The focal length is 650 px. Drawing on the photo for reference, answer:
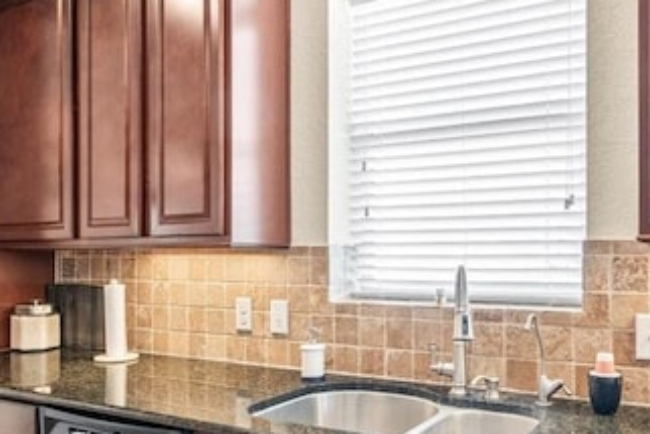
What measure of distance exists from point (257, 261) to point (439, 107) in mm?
886

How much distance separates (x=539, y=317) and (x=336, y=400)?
0.71 m

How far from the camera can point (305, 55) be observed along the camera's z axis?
242 centimetres

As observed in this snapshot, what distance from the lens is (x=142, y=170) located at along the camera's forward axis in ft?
7.90

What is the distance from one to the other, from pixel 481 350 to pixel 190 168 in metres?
1.13

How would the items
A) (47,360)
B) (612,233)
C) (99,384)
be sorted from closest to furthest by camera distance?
1. (612,233)
2. (99,384)
3. (47,360)

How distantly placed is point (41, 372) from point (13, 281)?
0.76m

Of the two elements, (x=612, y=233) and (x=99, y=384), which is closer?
(x=612, y=233)

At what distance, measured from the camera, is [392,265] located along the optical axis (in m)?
2.30

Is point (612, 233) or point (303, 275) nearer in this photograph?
point (612, 233)

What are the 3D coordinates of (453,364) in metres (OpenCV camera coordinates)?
(0.39, 0.45, 1.95)

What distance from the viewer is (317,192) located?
2.37m

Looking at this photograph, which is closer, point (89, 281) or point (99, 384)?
point (99, 384)

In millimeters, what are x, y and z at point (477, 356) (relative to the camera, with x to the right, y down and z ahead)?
(474, 432, 1961)

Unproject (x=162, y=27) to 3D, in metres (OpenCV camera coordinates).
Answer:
(-0.54, -0.64, 2.38)

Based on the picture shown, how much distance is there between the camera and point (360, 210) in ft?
7.82

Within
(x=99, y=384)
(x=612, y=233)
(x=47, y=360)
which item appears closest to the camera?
(x=612, y=233)

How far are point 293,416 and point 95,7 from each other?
1.66m

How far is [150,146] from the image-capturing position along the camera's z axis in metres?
2.39

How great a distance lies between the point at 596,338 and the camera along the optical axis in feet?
5.76

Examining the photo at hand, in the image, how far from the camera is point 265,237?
2.31 metres

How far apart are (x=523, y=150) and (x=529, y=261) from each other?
355 millimetres

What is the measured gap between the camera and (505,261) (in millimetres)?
2050
